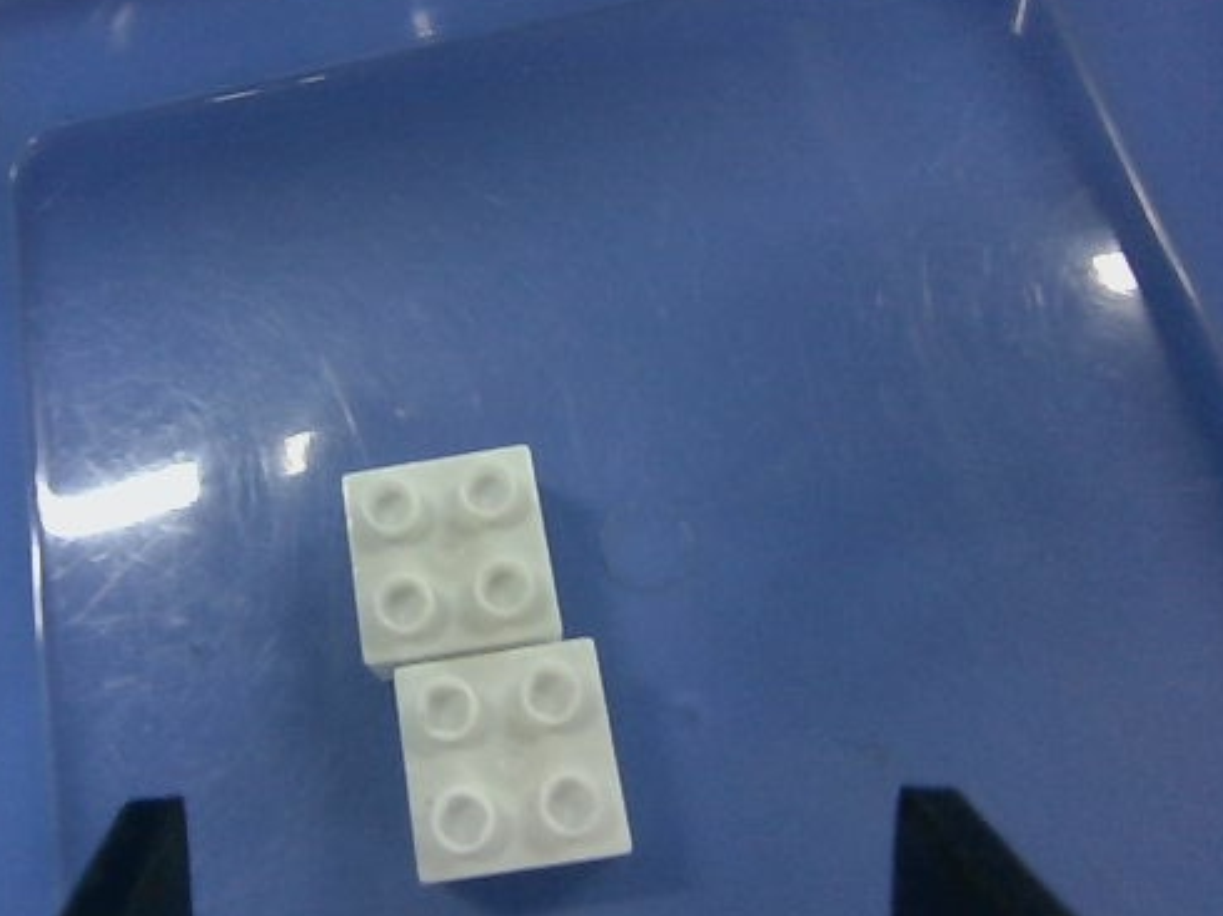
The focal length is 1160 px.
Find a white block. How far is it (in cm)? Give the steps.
Position in the image: (512, 787)
Opposite edges: (493, 655), (526, 867)
Size in the image = sqrt((526 - 493)**2 + (867 - 655)**2) = 215 px
Actual size ~ 3.8 cm
Distance = focal length * actual size / size in the image = 1160 * 3.8 / 215 = 20.5 cm
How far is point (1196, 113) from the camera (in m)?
0.233
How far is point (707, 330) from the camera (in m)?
0.254
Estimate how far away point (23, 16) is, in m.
0.270
